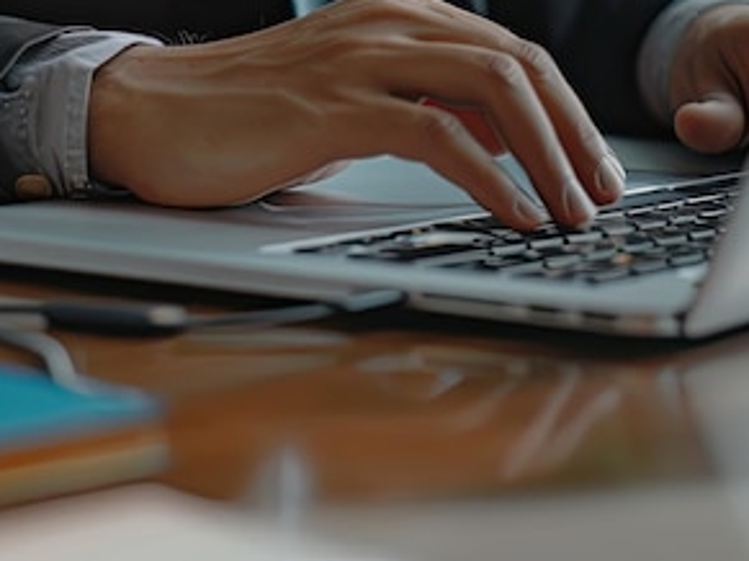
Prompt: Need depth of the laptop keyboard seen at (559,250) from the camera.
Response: 97.5 cm

